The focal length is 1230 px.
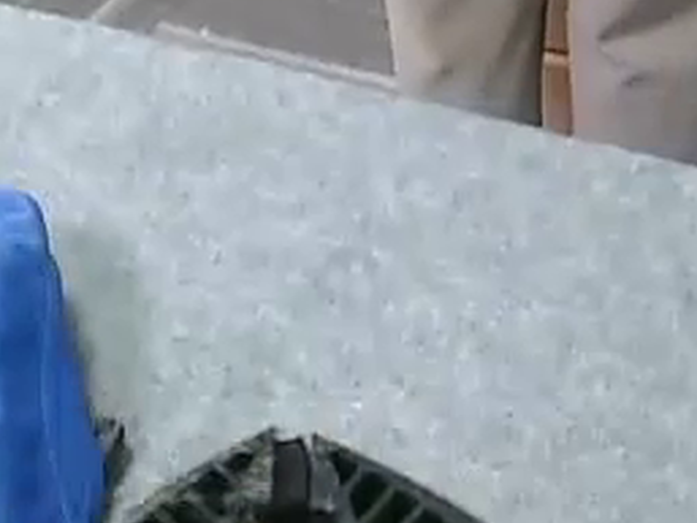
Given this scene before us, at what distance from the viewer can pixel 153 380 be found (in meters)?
0.49

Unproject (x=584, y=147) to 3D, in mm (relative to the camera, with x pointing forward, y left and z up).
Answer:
(527, -102, 49)

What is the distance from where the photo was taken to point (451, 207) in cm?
52.0

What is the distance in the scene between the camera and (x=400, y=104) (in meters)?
0.57

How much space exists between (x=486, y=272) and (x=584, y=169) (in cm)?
6.6

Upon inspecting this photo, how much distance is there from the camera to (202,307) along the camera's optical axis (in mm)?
514

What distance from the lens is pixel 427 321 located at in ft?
1.59

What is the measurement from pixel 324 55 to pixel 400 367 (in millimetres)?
1202

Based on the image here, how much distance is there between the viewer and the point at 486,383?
0.46 meters

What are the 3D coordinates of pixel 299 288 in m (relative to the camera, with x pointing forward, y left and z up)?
(0.510, 0.020, -0.011)

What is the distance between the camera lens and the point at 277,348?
49.3 centimetres

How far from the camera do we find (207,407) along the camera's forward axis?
0.48m

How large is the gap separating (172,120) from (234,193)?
2.46 inches

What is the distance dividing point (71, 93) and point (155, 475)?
0.761ft

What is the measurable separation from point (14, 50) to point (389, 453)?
32.7cm

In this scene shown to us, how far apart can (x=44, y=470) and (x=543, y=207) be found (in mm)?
224

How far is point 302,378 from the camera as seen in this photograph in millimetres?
481

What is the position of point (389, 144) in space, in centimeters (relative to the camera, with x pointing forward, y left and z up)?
(55.1, -1.8, 5.2)
